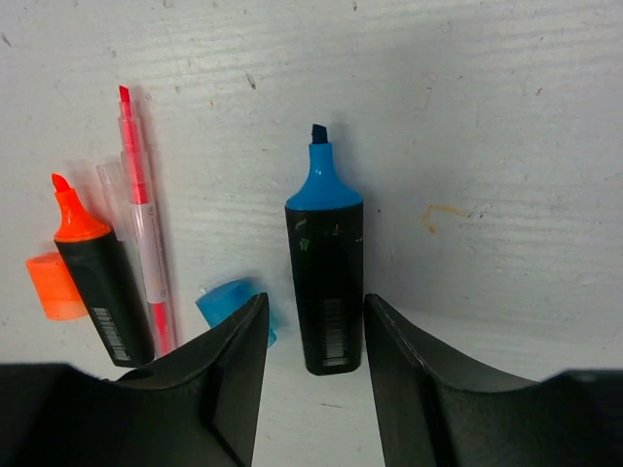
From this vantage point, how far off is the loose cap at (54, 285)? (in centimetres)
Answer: 18.1 centimetres.
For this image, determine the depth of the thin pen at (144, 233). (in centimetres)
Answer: 16.2 centimetres.
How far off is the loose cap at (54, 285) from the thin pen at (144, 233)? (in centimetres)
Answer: 6.2 centimetres.
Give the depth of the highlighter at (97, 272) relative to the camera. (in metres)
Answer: 0.168 metres.
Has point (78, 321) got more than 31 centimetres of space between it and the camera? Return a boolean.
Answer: False
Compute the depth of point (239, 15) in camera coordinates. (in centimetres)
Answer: 12.6 centimetres.
